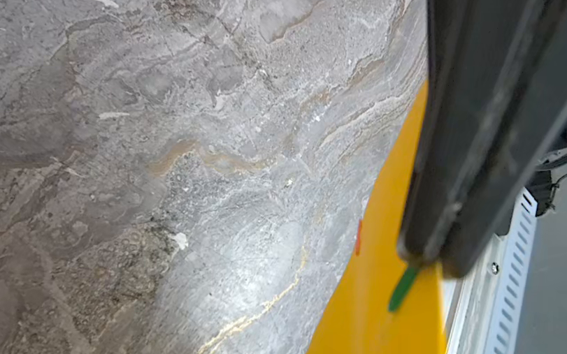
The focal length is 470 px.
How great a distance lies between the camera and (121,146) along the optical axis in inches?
9.48

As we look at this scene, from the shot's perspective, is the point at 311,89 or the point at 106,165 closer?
the point at 106,165

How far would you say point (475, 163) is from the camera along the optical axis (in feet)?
0.234

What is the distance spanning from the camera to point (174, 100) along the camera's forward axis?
25.9 cm

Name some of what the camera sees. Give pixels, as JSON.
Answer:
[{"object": "green paperclip", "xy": [400, 288]}]

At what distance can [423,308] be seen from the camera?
8.3 cm

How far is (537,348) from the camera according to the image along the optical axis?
39.6 centimetres

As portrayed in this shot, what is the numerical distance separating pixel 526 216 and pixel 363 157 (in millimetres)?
209

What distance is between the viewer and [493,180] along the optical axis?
0.072 meters

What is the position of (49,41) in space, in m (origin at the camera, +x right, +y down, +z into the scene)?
(-0.103, -0.057, 0.233)

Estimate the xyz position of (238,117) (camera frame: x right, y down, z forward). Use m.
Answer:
(-0.024, -0.032, 0.277)

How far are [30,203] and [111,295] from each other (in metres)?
0.050

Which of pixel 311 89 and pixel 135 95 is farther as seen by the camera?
pixel 311 89

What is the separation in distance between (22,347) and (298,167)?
0.519 feet

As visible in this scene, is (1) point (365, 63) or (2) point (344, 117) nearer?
(2) point (344, 117)

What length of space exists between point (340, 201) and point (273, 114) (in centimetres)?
6.8

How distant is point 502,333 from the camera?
0.373 metres

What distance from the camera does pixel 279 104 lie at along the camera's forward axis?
295 millimetres
